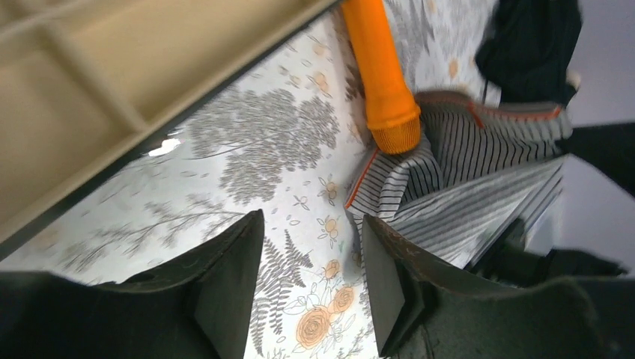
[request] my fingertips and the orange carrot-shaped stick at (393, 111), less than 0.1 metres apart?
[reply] nope
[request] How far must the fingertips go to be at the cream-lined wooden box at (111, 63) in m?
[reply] 0.149
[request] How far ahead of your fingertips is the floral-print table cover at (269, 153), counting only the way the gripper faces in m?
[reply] 0.100
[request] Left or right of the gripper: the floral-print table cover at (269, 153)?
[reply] left
